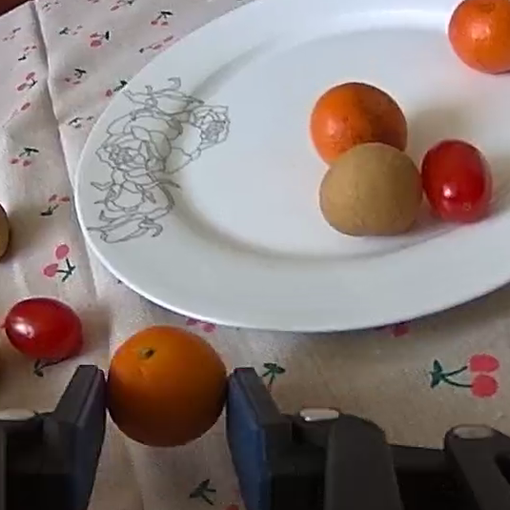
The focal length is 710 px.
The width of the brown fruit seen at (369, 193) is 3 cm.
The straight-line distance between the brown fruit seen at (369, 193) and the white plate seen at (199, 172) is 8 cm.
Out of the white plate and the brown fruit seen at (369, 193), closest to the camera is the brown fruit.
